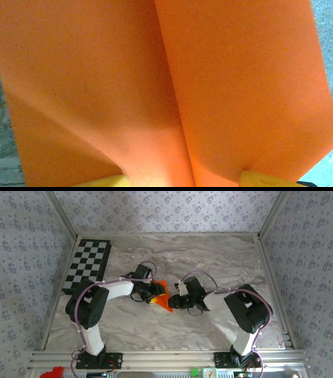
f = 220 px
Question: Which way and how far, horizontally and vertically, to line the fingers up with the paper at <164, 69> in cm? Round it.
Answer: 1 left, then 5 up

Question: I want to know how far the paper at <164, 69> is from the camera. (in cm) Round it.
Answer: 8

